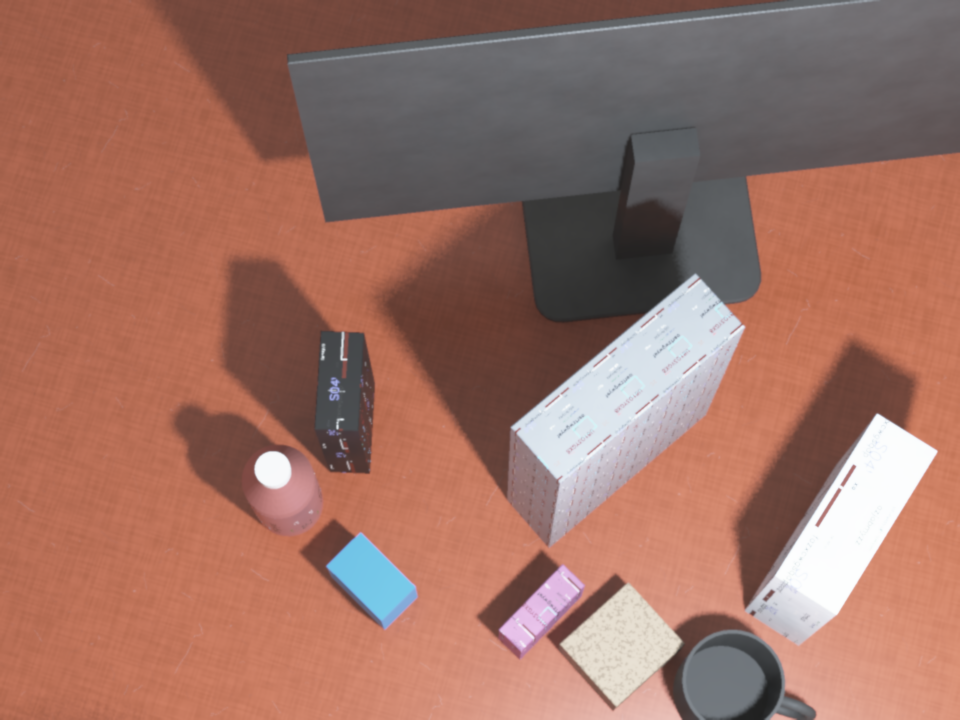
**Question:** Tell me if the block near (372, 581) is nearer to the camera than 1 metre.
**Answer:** no

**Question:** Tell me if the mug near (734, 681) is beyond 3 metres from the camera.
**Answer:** no

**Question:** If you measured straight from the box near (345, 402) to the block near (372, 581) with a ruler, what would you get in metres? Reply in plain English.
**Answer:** The box near (345, 402) and the block near (372, 581) sit about 0.18 metres from each other.

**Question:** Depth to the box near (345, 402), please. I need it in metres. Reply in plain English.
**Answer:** Relative to the camera, the box near (345, 402) sits at a depth of 1.78 metres.

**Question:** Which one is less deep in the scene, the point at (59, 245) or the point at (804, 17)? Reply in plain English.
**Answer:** The point at (59, 245) and the point at (804, 17) differ in depth, and the closer of them is the point at (804, 17).

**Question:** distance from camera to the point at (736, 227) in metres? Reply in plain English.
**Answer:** Measured from the camera, the point at (736, 227) is 2.01 metres away.

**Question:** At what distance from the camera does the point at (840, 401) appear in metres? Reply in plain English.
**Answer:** The point at (840, 401) sits 1.97 metres from the camera.

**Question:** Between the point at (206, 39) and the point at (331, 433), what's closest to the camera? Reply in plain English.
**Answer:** Comparing the point at (206, 39) and the point at (331, 433), the smaller distance from the camera belongs to the point at (331, 433).

